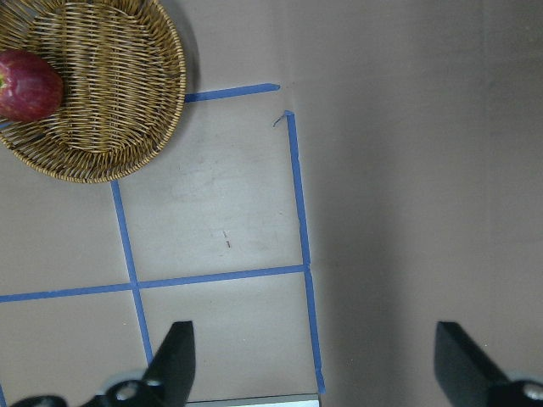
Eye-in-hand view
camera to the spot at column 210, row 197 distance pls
I'd estimate 49.9 centimetres.
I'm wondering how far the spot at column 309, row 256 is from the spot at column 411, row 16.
I get 30.8 centimetres.
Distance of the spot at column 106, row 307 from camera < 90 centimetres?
Yes
